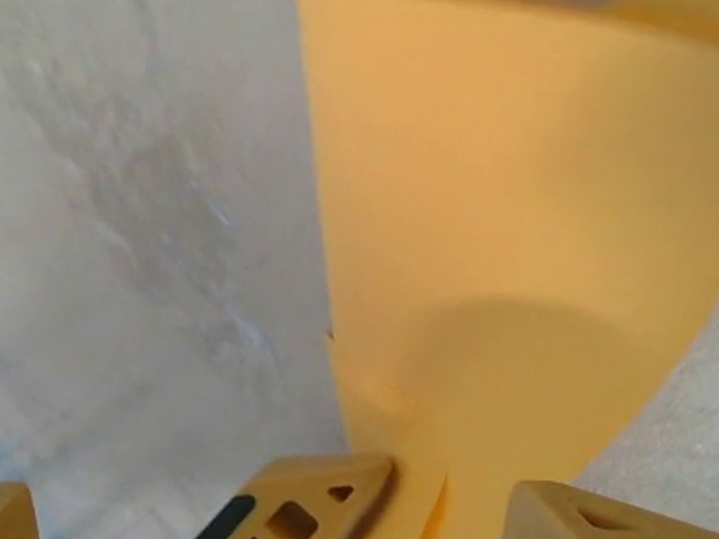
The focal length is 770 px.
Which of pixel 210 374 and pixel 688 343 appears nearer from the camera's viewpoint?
pixel 688 343

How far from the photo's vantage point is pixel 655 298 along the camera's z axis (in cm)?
13.3

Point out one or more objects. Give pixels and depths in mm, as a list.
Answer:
- paper (521, 226): 140 mm

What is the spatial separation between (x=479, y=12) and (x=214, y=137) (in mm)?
96

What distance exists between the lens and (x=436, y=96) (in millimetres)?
138

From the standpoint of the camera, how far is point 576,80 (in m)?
0.12

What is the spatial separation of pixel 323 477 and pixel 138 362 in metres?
0.16

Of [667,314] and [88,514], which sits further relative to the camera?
[88,514]

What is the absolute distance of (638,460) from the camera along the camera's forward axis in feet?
0.53

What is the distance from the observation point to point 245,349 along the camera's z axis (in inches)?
9.88

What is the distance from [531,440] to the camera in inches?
6.60

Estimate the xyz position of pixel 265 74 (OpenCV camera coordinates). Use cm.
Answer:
(-2.2, -4.5, 17.5)

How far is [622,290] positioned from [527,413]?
41 mm

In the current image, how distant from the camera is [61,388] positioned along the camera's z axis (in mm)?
430

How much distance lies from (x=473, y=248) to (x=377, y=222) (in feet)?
0.08

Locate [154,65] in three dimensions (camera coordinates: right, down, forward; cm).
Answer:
(-5.6, -5.6, 20.2)

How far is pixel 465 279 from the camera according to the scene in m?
0.16

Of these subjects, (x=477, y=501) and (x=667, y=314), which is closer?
(x=667, y=314)
